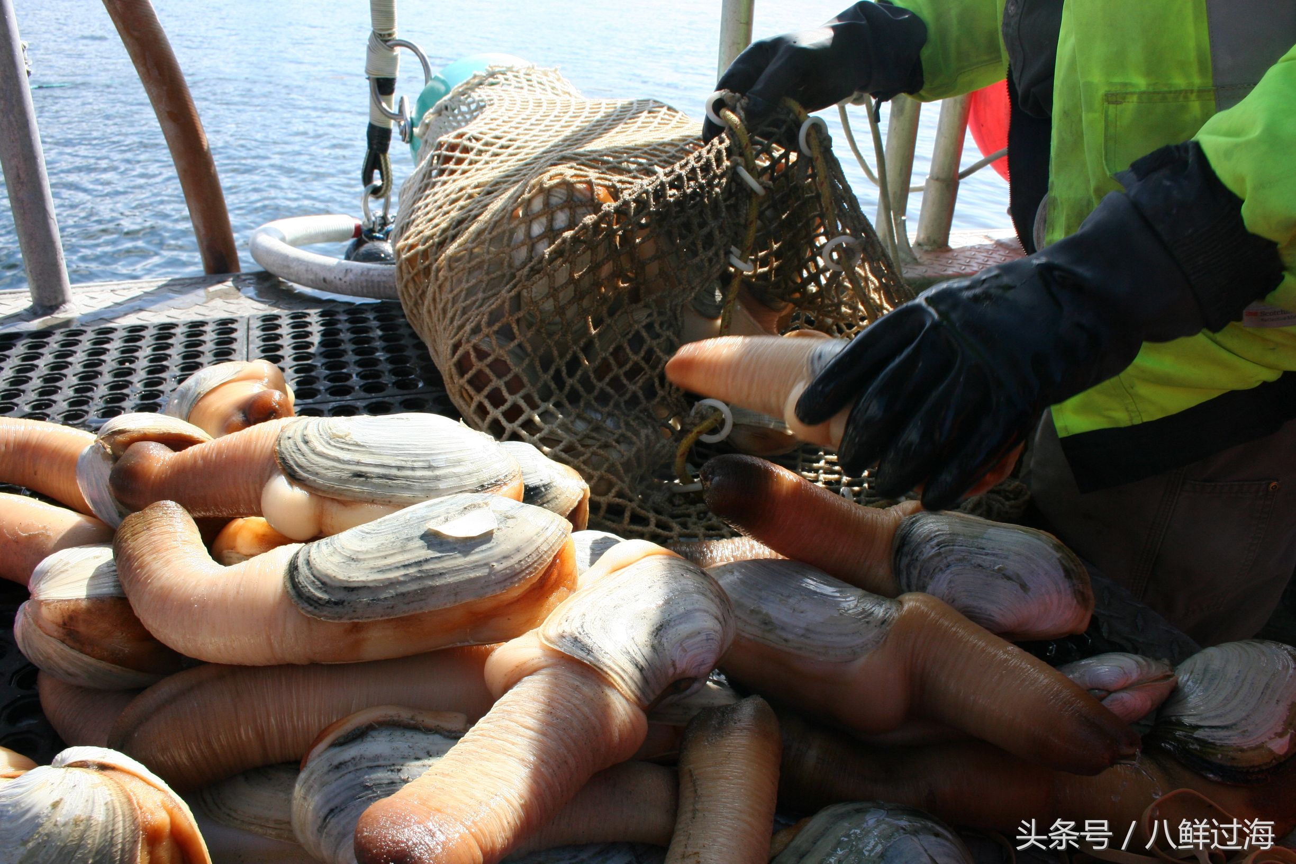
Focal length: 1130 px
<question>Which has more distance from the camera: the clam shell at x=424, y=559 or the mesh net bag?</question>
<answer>Between the mesh net bag and the clam shell at x=424, y=559, the greater distance from the camera belongs to the mesh net bag.</answer>
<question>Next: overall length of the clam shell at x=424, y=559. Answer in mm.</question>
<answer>The object referred to as the clam shell at x=424, y=559 is roughly 182mm long.</answer>
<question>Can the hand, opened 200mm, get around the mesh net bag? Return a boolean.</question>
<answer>False</answer>
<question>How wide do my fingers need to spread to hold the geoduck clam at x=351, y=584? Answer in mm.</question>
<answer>The geoduck clam at x=351, y=584 is approximately 80mm in width.</answer>
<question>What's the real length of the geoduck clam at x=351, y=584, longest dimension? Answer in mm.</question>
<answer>From one end to the other, the geoduck clam at x=351, y=584 is roughly 284mm.</answer>
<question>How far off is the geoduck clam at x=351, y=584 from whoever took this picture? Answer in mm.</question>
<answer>Looking through the camera, the geoduck clam at x=351, y=584 is about 704mm away.</answer>
